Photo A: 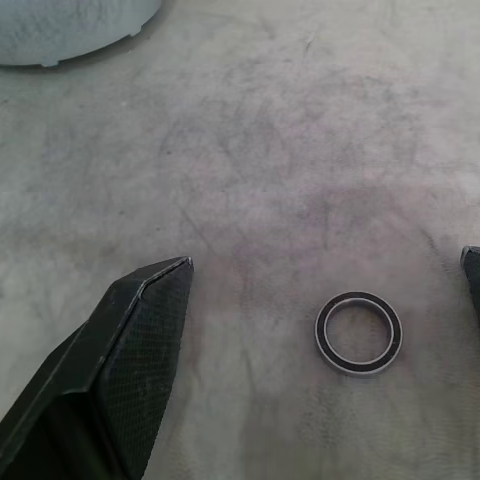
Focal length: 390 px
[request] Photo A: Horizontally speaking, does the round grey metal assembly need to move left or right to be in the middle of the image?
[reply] Left.
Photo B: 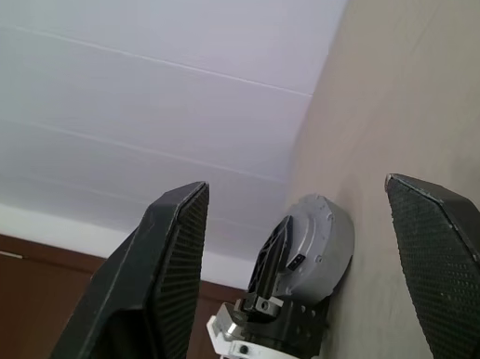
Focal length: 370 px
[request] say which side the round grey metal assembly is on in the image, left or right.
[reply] Right.
